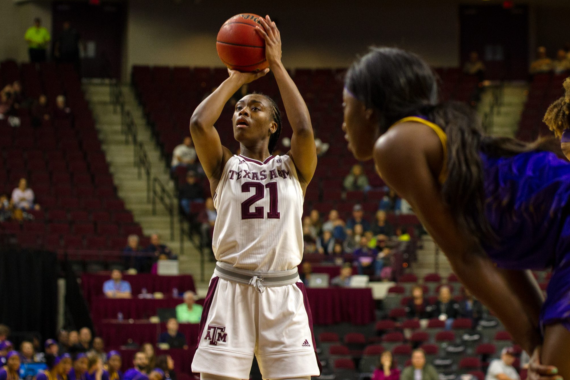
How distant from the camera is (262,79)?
21947 mm

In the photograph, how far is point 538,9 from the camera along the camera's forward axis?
24.9 m

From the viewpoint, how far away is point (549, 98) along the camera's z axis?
67.8 ft

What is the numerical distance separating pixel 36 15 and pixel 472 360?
671 inches

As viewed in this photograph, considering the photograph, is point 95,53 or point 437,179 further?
point 95,53

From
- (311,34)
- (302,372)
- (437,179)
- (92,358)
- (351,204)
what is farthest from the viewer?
(311,34)

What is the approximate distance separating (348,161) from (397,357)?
7545mm

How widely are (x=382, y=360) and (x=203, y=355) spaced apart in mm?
7982

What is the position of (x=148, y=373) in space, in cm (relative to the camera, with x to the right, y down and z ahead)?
(-165, 222, 1046)

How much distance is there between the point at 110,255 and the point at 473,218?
1313 cm

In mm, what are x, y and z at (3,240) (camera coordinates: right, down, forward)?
(-4755, 860, 14709)

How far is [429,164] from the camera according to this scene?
2423mm

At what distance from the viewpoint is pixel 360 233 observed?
15335 millimetres

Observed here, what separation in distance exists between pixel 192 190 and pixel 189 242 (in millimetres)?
1253

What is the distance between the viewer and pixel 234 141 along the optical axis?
62.1 ft

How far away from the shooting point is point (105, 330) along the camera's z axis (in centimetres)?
1242

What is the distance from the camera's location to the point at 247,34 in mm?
4202

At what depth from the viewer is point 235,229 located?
4.01m

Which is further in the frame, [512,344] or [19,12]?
[19,12]

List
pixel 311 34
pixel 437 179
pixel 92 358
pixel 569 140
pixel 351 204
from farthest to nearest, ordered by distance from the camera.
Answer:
pixel 311 34, pixel 351 204, pixel 92 358, pixel 569 140, pixel 437 179

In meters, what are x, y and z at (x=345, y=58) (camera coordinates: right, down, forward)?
(1.71, -3.71, 24.38)

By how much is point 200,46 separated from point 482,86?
309 inches

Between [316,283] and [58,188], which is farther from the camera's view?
[58,188]
